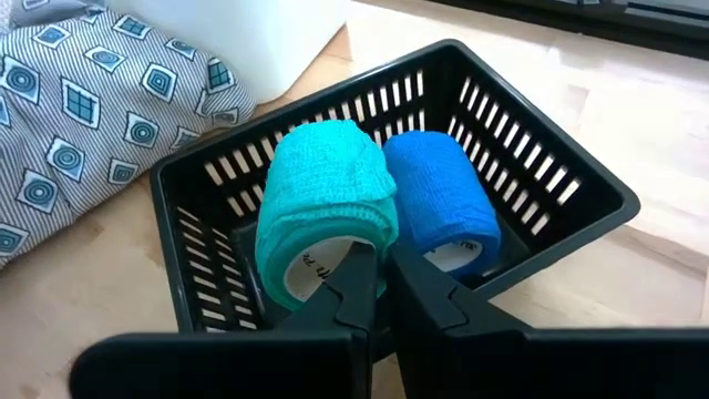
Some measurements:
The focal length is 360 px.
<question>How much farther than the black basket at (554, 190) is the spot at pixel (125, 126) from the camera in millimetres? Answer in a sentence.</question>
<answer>It's 38 mm deeper.</answer>
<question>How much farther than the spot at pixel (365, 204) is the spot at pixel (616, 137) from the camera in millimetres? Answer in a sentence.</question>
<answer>It's 102 mm deeper.</answer>
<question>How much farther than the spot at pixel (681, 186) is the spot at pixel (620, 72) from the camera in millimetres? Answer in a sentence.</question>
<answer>It's 46 mm deeper.</answer>
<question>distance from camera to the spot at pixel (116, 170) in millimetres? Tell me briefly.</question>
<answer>196 mm, roughly.</answer>
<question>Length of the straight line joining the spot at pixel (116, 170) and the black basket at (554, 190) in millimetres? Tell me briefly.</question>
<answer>219 mm</answer>
